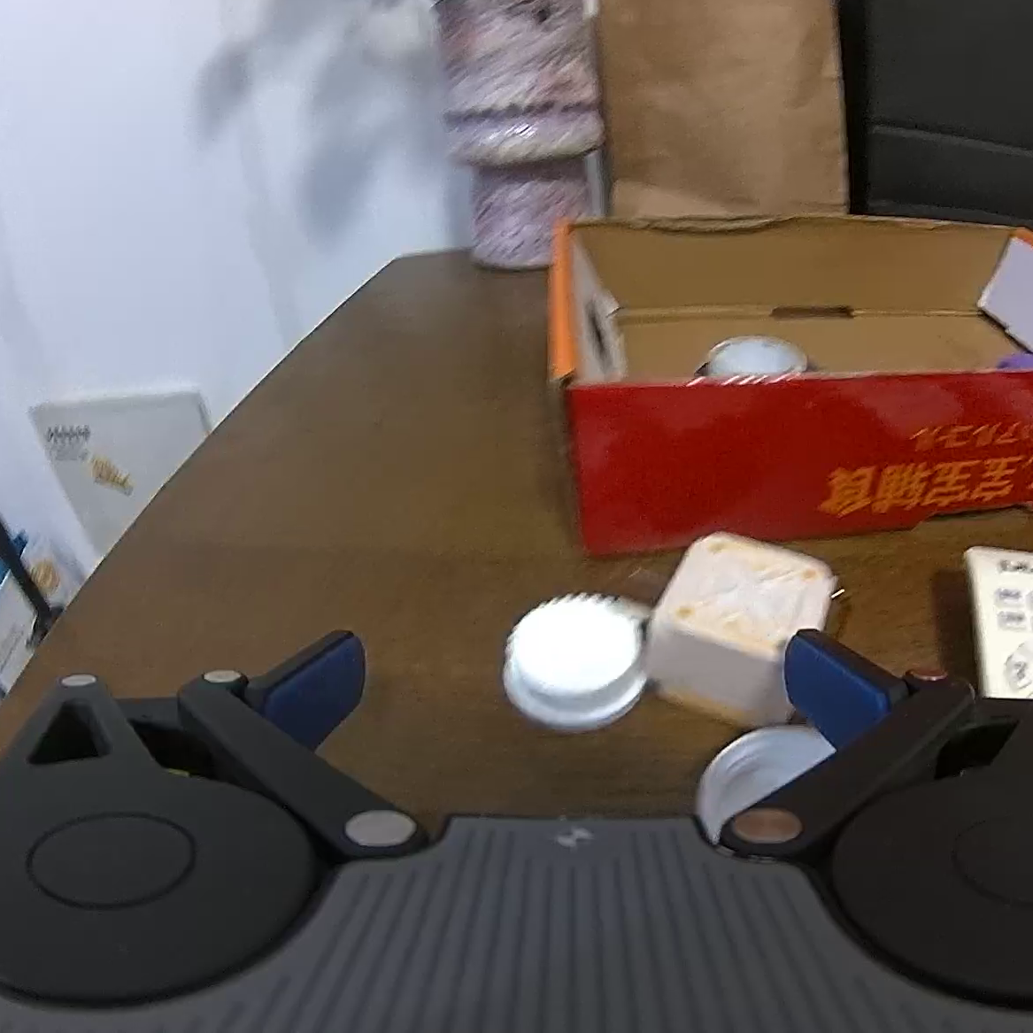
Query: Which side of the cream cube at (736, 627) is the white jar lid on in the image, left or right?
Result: Left.
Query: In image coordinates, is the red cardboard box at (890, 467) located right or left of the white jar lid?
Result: Right.
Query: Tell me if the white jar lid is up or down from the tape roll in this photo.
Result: Down.
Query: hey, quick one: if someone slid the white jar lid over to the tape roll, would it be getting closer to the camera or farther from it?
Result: Farther.
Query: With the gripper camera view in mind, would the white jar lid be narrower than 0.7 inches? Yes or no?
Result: No.
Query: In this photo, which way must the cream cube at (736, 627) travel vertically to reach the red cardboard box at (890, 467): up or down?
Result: Up.
